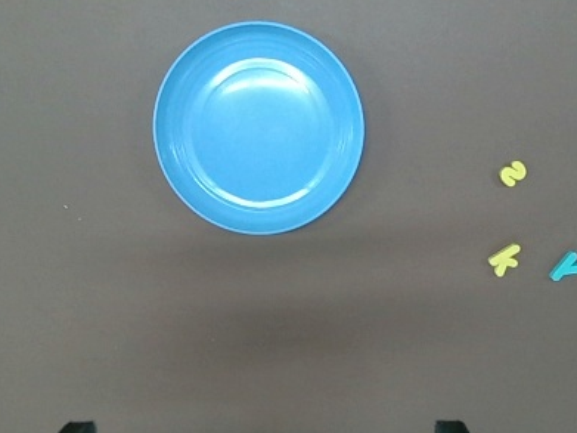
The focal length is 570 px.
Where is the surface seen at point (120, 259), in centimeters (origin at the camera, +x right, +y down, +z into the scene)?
(-17.2, 4.4, 59.0)

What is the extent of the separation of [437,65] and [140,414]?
47.6 cm

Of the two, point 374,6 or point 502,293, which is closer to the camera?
point 374,6

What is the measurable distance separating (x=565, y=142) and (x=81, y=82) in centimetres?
47.5

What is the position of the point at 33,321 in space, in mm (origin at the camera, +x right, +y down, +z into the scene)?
(-268, 110, 607)

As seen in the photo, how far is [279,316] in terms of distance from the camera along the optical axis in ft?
1.953

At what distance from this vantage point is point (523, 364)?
595 mm

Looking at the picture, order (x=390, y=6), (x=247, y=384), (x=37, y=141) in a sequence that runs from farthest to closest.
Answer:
(x=247, y=384)
(x=37, y=141)
(x=390, y=6)

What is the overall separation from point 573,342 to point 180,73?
48.2 centimetres

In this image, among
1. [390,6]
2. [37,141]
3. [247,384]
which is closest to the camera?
[390,6]

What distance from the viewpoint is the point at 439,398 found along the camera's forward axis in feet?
1.988

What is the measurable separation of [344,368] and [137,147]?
0.311 meters

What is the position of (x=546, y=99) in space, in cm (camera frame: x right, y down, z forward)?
(25.0, -11.3, 54.4)

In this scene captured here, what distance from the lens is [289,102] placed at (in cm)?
55.0

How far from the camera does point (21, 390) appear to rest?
0.622 meters

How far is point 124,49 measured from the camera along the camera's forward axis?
0.551 metres

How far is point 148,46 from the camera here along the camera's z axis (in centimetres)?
54.9

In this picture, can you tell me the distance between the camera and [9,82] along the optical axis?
0.561 meters

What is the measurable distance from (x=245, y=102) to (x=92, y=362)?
32.0 centimetres

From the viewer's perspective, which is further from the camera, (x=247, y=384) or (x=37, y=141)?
(x=247, y=384)

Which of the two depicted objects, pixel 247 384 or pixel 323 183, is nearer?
pixel 323 183

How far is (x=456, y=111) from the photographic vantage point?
21.65 inches

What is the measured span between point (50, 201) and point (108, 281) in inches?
3.89
